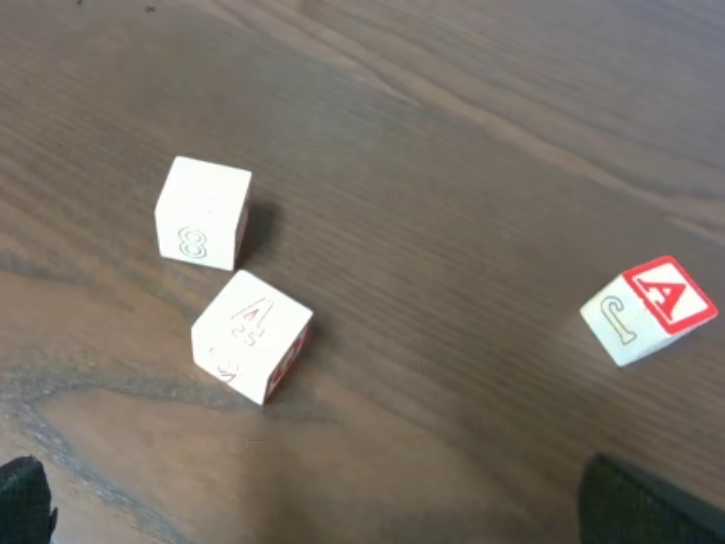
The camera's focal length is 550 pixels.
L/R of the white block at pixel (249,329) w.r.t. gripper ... left
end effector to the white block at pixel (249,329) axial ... 83 mm
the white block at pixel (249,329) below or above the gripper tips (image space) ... above
